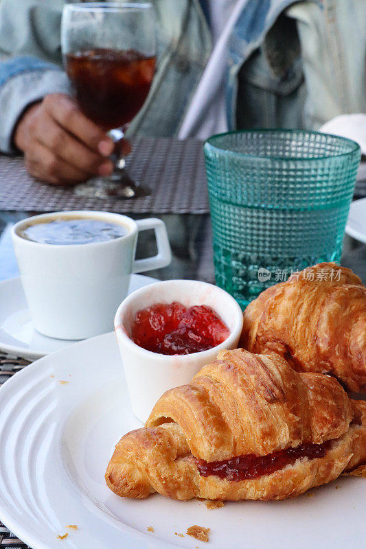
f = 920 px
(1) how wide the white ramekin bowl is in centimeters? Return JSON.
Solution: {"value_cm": 7.0}
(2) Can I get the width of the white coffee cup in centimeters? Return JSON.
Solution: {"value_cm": 7.6}
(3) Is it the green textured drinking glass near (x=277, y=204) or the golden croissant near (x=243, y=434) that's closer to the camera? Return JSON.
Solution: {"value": "golden croissant"}
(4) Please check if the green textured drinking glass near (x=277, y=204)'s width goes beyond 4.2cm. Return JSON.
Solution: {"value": true}
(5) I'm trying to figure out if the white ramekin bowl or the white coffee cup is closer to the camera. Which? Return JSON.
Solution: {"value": "white ramekin bowl"}
